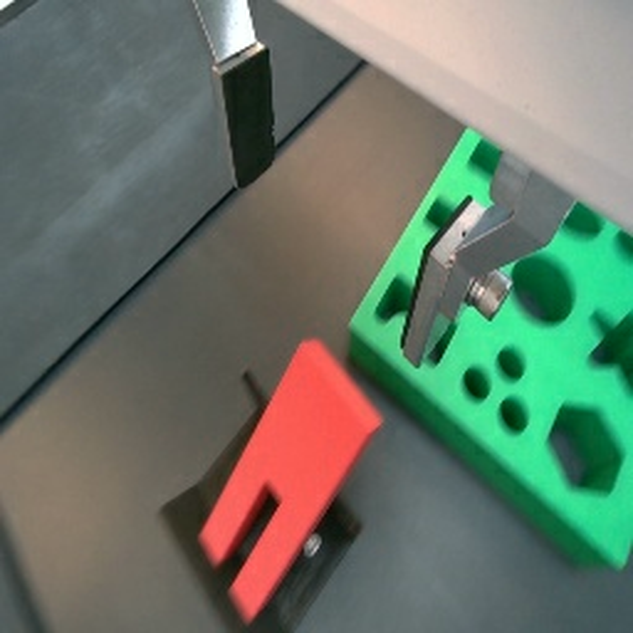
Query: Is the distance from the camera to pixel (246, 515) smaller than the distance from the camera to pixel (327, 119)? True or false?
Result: true
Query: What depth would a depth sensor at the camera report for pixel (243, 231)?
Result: around 42.7 cm
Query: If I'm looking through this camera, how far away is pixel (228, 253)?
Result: around 41.8 cm
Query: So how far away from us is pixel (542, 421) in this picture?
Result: around 29.3 cm
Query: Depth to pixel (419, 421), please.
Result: around 34.9 cm
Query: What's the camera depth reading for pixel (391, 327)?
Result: around 32.6 cm
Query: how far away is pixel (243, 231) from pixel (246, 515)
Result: around 23.3 cm
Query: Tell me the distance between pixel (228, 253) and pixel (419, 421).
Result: around 23.4 cm
